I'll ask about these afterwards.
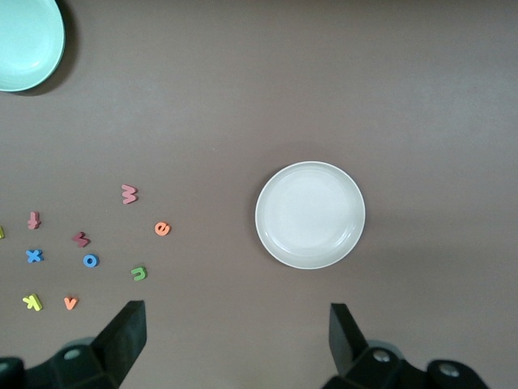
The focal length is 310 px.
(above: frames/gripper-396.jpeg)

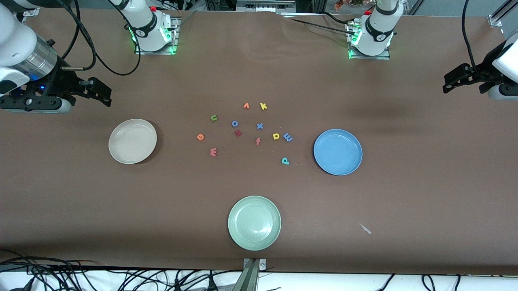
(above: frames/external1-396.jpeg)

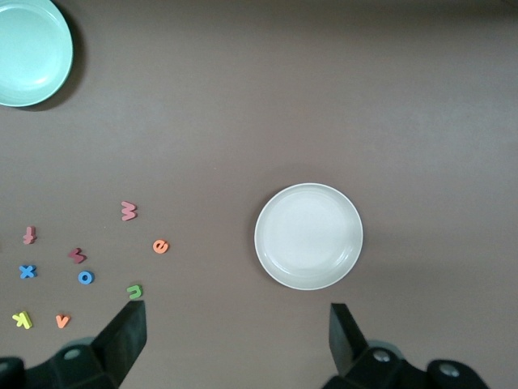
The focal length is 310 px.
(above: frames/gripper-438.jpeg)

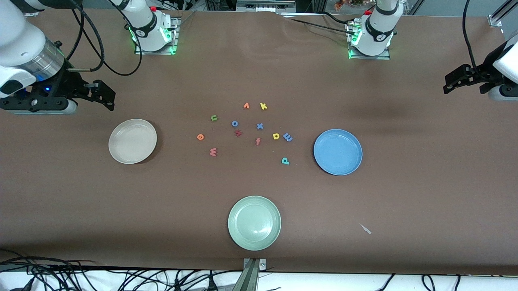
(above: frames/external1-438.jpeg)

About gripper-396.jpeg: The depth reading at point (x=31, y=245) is 59.8 centimetres.
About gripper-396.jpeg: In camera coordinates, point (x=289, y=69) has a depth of 54.8 centimetres.
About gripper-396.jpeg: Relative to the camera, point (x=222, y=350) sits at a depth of 63.1 centimetres.
